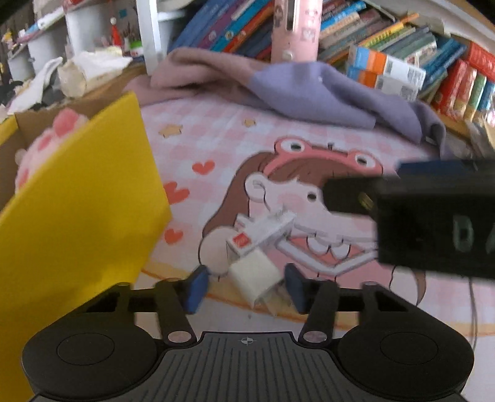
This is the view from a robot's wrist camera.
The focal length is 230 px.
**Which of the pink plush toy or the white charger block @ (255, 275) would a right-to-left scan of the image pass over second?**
the pink plush toy

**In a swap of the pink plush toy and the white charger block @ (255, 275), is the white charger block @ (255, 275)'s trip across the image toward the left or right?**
left

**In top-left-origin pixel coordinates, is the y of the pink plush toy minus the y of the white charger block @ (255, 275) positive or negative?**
negative

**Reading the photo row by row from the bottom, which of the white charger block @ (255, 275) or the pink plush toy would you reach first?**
the white charger block

